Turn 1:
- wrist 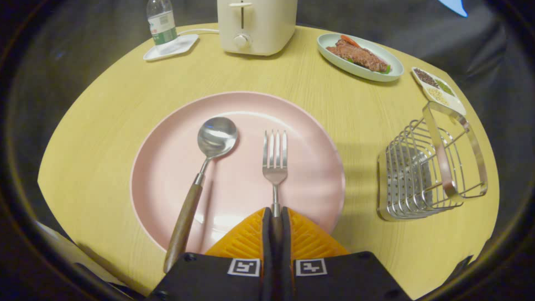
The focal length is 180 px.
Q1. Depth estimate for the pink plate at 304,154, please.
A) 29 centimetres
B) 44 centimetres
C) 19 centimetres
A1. C)

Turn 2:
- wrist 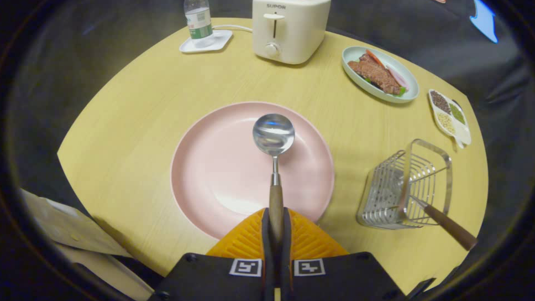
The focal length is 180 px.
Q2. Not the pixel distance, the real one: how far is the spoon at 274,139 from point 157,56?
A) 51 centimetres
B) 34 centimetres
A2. A)

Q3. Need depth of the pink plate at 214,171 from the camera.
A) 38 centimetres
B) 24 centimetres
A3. B)

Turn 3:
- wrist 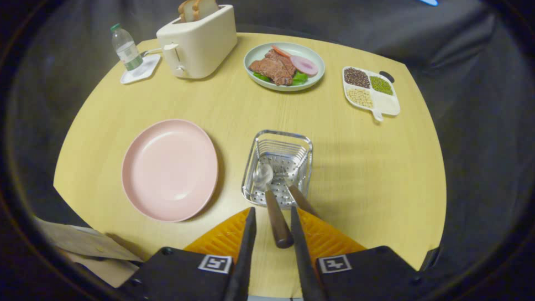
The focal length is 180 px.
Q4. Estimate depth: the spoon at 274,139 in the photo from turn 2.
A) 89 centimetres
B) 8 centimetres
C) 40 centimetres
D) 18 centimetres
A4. D)

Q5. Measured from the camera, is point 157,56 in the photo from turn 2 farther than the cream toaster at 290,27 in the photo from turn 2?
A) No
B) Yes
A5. B)

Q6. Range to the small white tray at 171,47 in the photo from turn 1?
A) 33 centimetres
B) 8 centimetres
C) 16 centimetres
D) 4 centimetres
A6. A)

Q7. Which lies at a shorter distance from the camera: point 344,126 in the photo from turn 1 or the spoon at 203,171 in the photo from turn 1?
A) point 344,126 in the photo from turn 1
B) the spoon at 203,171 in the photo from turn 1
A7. B)

